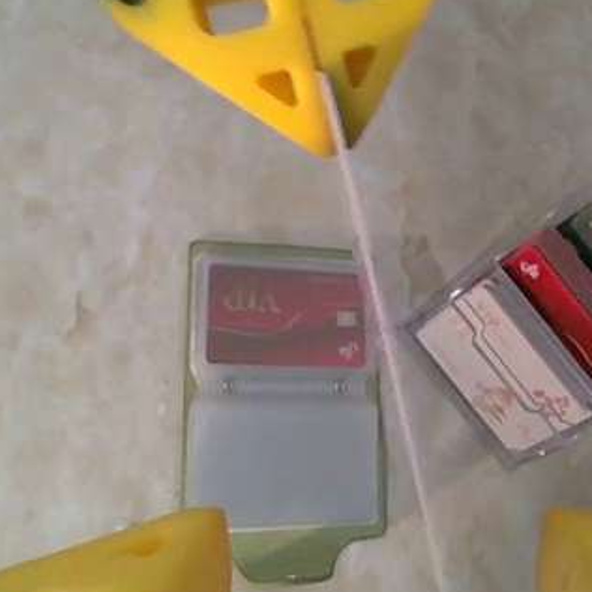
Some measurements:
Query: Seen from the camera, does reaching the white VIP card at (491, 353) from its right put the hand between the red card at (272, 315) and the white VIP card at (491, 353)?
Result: No
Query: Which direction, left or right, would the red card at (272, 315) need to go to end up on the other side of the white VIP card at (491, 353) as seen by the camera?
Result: Right
